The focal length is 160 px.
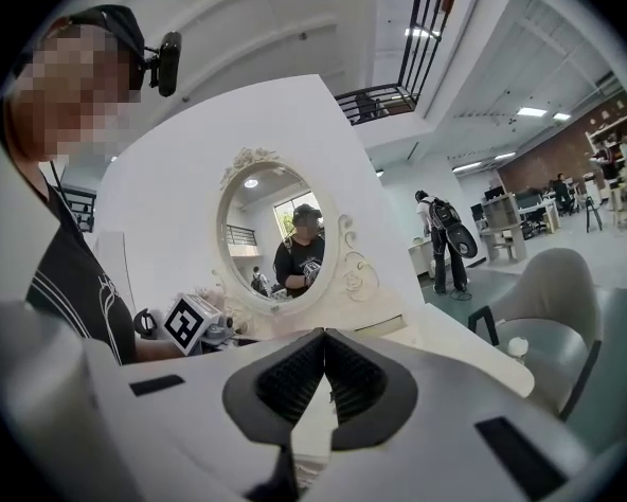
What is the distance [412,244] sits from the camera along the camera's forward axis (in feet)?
9.72

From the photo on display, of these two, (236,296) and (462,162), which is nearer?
(236,296)

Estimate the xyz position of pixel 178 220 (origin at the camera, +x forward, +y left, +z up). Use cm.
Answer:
(74.1, 74.5, 16.6)

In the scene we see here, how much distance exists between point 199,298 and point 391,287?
22.49 inches

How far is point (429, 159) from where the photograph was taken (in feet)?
10.37

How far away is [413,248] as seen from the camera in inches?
111.28

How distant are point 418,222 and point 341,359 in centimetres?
373.2

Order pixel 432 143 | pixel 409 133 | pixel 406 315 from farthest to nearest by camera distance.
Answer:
pixel 432 143 > pixel 409 133 > pixel 406 315

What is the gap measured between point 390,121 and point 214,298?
10.564 ft

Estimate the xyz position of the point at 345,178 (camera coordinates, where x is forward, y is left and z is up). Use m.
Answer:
(0.588, -0.124, 0.285)

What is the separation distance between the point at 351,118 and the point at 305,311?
3.27 m

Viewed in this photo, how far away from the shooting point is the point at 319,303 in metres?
0.56

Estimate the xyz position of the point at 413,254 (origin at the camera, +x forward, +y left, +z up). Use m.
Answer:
(2.828, -1.979, -0.070)

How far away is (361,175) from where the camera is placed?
1.898 ft

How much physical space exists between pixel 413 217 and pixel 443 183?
56.45 inches

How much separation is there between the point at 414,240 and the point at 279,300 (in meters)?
3.23

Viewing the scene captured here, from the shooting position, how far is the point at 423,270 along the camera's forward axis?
2.80 m

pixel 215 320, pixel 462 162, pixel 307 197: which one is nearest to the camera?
pixel 215 320

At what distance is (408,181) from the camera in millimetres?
3241

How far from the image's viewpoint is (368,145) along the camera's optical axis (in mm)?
2142

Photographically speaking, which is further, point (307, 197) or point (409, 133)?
point (409, 133)

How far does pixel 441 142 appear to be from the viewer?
246.1 centimetres

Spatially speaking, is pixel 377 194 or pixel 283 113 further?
pixel 283 113
